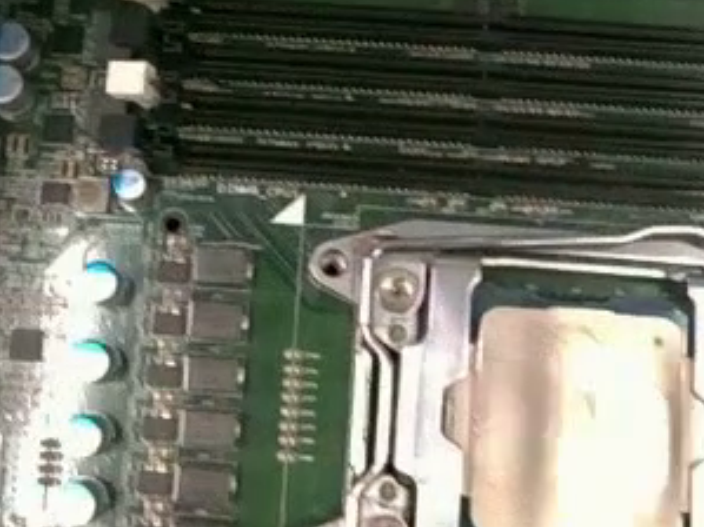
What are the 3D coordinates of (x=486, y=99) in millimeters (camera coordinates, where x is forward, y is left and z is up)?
(190, -27, 33)

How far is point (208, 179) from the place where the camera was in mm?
185

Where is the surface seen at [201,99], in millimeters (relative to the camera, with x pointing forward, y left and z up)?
(183, 30, 32)

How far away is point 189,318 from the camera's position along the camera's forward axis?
17.8 centimetres

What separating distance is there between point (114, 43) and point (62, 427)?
0.235 feet

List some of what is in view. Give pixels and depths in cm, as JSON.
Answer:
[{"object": "cpu cover", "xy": [392, 391], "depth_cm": 17.6}]

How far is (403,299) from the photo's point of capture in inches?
7.03

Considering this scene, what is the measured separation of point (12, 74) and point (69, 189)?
0.081 feet

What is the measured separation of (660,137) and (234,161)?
85 mm

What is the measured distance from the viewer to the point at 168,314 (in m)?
0.179

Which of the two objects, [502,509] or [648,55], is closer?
[502,509]

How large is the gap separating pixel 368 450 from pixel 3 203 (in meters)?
0.086

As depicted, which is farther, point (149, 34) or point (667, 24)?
point (667, 24)

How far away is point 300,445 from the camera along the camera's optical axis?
0.583 feet

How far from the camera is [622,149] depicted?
0.621 feet

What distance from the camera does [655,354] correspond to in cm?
17.7

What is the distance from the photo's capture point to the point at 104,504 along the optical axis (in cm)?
17.2
